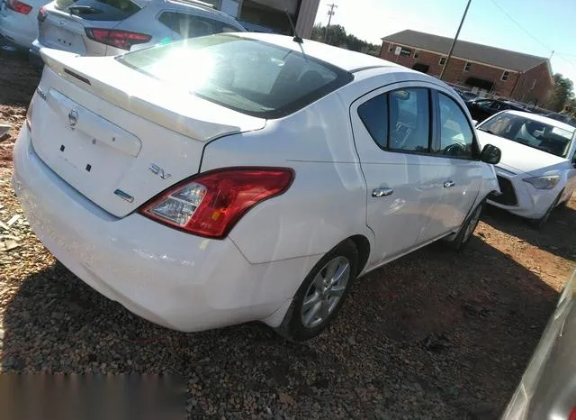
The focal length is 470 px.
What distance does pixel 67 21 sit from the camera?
596 cm

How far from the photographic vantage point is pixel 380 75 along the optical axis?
2881mm

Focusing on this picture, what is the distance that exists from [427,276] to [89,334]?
3.09 metres

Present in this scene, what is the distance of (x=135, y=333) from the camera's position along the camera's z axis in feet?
8.45

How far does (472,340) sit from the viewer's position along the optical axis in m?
3.54

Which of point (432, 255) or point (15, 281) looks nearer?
point (15, 281)

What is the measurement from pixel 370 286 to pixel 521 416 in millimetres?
2235

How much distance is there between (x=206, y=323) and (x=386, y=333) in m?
1.61

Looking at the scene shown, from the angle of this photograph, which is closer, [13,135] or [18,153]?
[18,153]

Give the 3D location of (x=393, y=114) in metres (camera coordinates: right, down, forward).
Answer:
(0.67, -0.61, 2.95)

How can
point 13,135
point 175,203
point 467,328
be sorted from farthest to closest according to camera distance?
point 13,135, point 467,328, point 175,203

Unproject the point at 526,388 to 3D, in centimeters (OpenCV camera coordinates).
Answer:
(91, 68, 177)

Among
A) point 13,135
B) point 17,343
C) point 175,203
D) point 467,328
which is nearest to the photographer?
point 175,203

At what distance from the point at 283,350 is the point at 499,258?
372cm

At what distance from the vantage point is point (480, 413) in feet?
8.96

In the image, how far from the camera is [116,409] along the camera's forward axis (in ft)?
6.98

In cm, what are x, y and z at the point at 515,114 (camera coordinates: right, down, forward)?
(412, -172, 843)

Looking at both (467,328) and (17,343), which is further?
(467,328)

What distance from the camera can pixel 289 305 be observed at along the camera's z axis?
7.98ft

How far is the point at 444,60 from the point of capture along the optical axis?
189ft

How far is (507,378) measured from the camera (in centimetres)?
314

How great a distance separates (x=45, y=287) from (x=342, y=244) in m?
1.76

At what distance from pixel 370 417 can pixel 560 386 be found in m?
1.19
